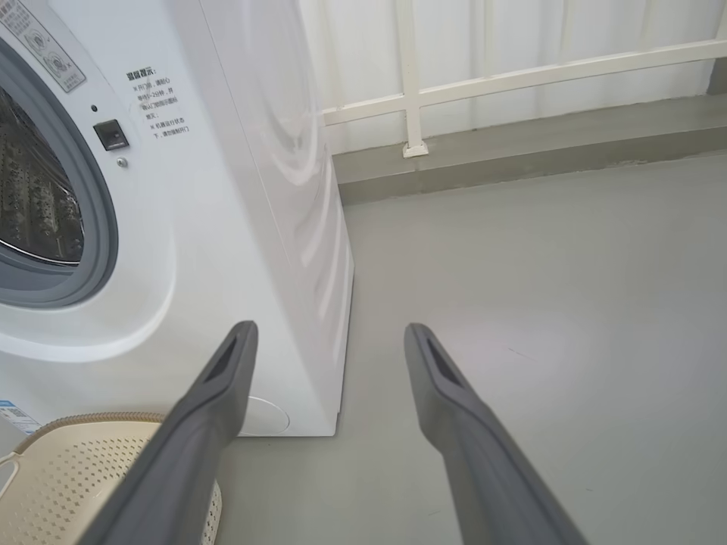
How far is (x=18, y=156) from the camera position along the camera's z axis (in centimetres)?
48.6

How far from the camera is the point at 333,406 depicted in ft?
1.72

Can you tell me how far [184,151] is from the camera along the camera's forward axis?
271 mm

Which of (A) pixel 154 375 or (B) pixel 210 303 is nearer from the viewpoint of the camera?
(B) pixel 210 303

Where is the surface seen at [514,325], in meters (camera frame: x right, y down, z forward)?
(0.250, 0.089, 0.658)

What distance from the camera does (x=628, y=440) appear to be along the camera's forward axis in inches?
18.98

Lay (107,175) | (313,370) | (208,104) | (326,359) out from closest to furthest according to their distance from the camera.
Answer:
1. (208,104)
2. (107,175)
3. (313,370)
4. (326,359)

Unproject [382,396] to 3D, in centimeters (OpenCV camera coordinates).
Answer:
(2.8, 19.1, 58.6)

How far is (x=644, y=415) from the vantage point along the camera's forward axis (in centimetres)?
50.3

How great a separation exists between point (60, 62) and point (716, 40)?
4.379ft

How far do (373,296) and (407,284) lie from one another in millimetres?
75

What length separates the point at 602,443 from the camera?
0.48 metres

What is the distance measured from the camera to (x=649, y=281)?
688 millimetres

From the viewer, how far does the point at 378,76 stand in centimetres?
106.1

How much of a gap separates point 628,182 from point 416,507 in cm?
90.3

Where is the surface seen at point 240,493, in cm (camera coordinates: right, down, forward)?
(-16.7, 30.2, 49.5)

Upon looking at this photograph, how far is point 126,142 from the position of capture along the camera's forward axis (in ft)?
0.93

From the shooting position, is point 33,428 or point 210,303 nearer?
point 210,303

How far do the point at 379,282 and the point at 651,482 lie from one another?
0.52m

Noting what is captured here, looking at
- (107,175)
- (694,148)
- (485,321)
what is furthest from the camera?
(694,148)

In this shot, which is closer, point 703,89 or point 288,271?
point 288,271

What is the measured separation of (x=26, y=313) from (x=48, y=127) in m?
0.28

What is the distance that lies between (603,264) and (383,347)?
43.8 cm
